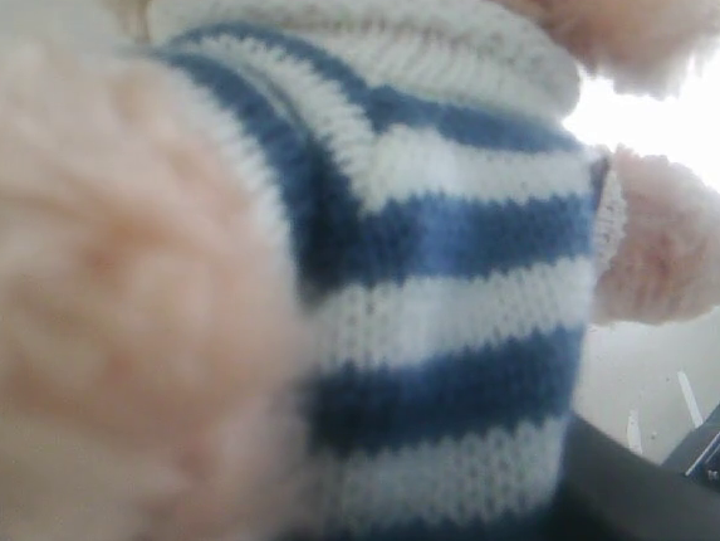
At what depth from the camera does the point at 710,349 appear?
638mm

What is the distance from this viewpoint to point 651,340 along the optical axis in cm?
55.9

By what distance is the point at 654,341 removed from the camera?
0.562 meters

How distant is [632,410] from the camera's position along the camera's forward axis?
505 mm

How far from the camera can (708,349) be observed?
636mm

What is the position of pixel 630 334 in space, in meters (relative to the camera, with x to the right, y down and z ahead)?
(0.234, 0.055, 0.537)

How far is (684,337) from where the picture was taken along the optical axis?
605 mm

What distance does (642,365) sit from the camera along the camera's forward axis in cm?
53.7

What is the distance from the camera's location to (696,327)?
24.87 inches

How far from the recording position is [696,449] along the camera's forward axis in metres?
0.517
